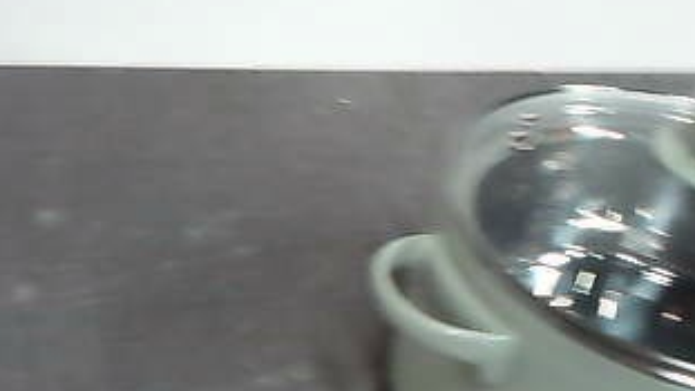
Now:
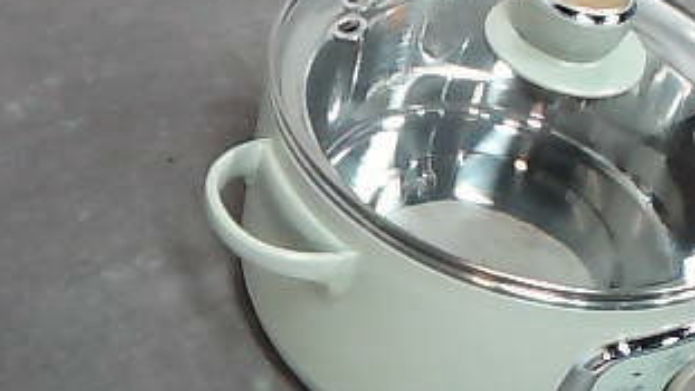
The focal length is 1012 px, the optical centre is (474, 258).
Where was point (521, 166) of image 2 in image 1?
[665, 314]
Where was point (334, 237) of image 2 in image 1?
[493, 322]
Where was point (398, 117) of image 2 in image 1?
[558, 255]
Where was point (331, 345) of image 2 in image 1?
out of view
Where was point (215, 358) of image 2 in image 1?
out of view
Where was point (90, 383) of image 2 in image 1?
out of view
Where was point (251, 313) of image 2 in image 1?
out of view
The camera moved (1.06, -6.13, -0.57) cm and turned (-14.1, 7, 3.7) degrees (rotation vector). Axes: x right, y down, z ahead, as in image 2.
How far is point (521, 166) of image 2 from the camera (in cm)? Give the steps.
Same point in image 1: (665, 314)
Lens distortion: small
Corrected for the turn = (665, 314) rotated by (14.1, -7, -3.7) degrees = (536, 55)
Parallax in y = 55 - 166 = -111 px
Pixels from centre = 55 - 258 = -203 px
Depth = (focal length * move down - pixels from centre * move ahead) / parallax = (1012 * (-6.13) - (-203) * (-0.57)) / (-111) = (-6203.56 - 115.71) / (-111) = -6319.27 / (-111) = 56.9 cm
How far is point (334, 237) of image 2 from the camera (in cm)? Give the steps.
Same point in image 1: (493, 322)
Lens distortion: small
Corrected for the turn = (493, 322) rotated by (14.1, -7, -3.7) degrees = (364, 73)
Parallax in y = 73 - 237 = -164 px
Pixels from centre = 73 - 258 = -185 px
Depth = (focal length * move down - pixels from centre * move ahead) / parallax = (1012 * (-6.13) - (-185) * (-0.57)) / (-164) = (-6203.56 - 105.45) / (-164) = -6309.01 / (-164) = 38.5 cm
